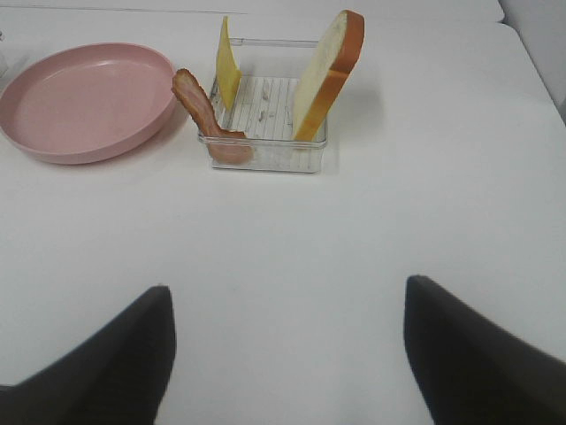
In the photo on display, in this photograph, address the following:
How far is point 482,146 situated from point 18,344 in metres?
0.495

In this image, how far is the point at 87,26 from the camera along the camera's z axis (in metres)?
0.673

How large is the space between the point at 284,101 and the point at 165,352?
1.567 ft

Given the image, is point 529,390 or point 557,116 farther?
point 557,116

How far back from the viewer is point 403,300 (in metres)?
0.383

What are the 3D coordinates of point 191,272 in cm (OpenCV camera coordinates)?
(-8.4, 6.9, 40.4)

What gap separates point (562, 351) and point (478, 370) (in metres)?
0.342

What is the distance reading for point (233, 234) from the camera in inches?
16.93

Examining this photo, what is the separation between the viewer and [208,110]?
0.455 meters

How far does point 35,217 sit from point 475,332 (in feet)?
1.501

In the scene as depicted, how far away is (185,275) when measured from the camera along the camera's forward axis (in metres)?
0.401

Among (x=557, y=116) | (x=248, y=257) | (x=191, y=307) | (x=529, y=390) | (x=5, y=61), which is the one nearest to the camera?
(x=529, y=390)

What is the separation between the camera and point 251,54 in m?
0.573

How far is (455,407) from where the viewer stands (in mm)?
92

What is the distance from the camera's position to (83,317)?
0.378 metres

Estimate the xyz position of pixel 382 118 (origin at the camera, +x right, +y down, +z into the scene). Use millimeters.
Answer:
(120, -95, 537)

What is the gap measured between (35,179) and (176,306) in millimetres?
227

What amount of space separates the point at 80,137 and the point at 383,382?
0.410 m

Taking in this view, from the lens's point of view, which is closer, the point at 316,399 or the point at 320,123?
the point at 316,399

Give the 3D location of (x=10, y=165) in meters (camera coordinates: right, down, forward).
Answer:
(-0.300, -0.034, 0.491)

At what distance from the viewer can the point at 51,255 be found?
417mm

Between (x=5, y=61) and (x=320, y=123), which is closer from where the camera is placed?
(x=320, y=123)

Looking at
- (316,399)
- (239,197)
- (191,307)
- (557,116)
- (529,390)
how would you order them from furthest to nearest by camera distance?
(557,116), (239,197), (191,307), (316,399), (529,390)
